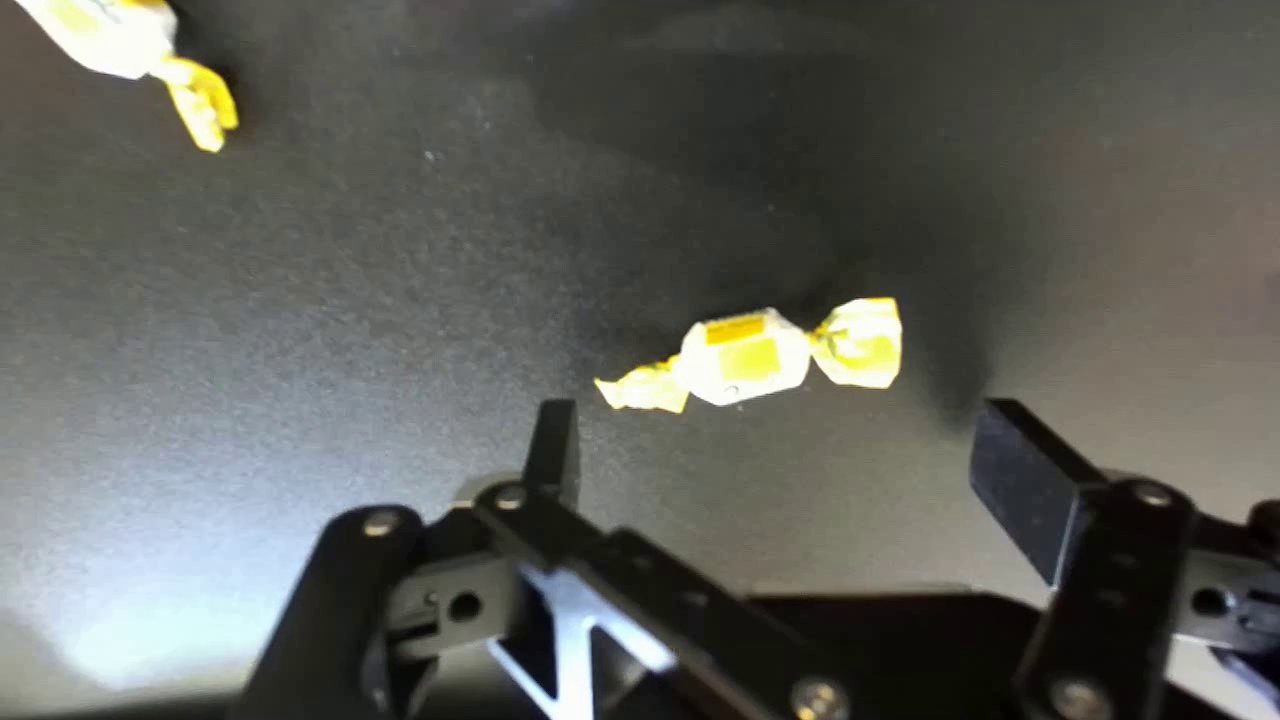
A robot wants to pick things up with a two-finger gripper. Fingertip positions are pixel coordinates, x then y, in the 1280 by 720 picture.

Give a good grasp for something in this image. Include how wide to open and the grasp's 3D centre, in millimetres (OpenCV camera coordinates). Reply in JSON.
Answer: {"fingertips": [[718, 264], [755, 411]], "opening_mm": 37, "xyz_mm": [20, -4, 158]}

